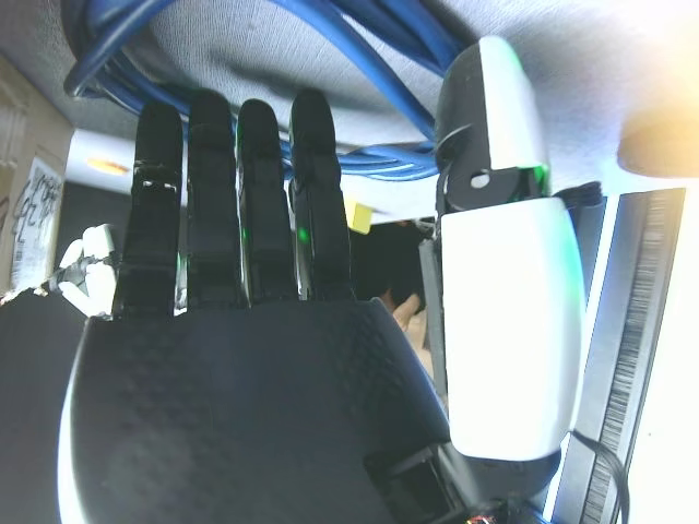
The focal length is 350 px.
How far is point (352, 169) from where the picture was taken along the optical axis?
8.59 inches

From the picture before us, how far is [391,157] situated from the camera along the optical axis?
0.665 feet

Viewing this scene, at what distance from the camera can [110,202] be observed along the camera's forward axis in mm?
781

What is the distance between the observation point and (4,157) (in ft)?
0.619

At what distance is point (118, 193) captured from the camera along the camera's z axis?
77.5 centimetres

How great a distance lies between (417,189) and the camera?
328 millimetres

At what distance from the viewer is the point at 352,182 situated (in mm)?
347
